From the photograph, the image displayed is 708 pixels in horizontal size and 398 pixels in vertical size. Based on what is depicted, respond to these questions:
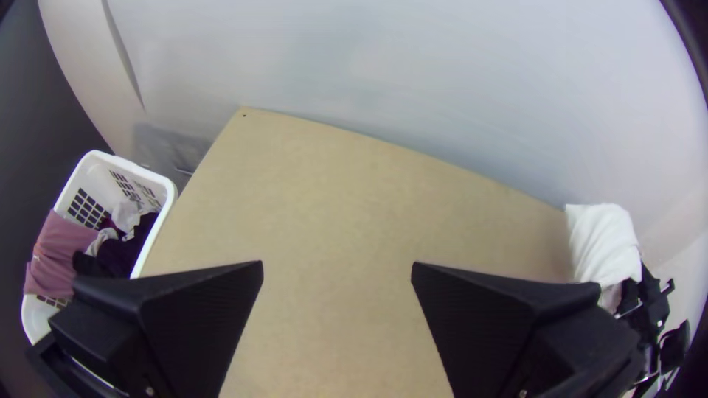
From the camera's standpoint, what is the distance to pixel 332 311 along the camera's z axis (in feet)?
1.08

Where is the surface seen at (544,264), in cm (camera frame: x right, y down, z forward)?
(43.3, 12.7, 38.5)

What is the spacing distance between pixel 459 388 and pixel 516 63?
434 mm

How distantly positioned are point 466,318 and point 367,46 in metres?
0.40

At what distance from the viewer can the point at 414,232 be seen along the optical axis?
0.40 m

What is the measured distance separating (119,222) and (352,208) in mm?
631

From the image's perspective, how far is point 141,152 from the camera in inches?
32.28

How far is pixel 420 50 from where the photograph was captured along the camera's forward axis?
0.33 meters

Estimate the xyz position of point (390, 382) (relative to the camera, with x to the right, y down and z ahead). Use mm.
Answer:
(75, 248, 283)

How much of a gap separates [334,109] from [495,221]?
1.254 feet

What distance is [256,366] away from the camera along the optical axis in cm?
27.8

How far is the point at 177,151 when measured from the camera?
734 mm

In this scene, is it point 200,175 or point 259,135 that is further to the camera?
point 259,135

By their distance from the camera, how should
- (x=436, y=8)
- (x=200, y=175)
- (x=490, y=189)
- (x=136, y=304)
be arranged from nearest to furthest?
(x=136, y=304) → (x=436, y=8) → (x=200, y=175) → (x=490, y=189)

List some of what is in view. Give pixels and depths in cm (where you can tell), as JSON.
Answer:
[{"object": "t-shirt", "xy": [604, 242]}, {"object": "white basket", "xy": [158, 191], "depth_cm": 42.9}]

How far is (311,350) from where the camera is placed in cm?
29.9

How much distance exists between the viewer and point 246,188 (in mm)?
407

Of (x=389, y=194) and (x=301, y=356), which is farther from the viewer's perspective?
(x=389, y=194)
